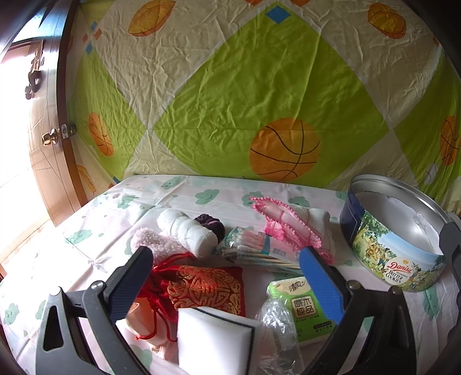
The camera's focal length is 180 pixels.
Input: Looking at this photo, what's the depth of the white gauze roll? A rough figure will do.
Output: 17 centimetres.
Input: What width must the gripper clear to close on the white gauze roll? A rough figure will do.
Output: 3 centimetres.
